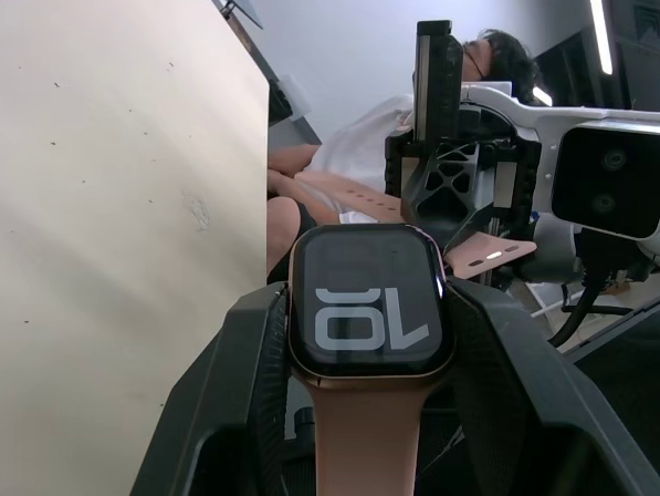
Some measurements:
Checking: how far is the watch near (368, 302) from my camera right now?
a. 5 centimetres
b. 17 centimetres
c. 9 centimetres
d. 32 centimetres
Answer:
c
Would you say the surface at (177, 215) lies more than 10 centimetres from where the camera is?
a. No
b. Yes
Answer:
b
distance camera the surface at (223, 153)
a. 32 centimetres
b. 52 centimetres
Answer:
a
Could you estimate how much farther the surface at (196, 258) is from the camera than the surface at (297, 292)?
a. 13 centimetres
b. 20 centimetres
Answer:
a
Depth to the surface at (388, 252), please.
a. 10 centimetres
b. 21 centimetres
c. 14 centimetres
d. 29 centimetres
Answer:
a
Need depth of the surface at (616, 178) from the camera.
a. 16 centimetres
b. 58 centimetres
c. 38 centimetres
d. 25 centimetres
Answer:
a
